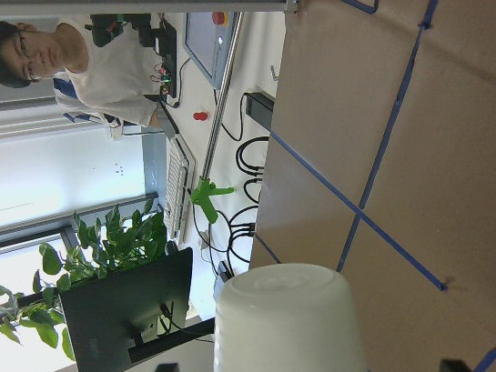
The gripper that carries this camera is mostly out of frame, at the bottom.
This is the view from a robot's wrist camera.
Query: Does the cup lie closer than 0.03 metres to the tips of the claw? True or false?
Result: true
